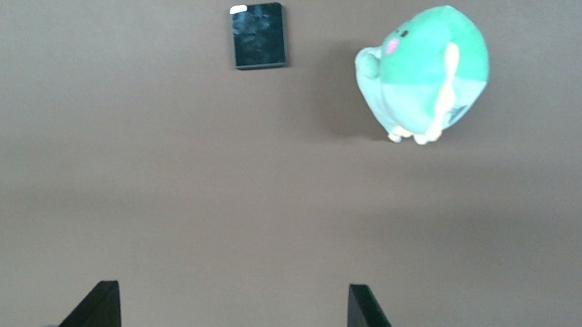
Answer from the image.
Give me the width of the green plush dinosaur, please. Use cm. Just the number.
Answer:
10.9
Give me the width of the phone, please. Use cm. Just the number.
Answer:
7.2
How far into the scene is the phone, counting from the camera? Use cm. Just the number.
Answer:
53.3
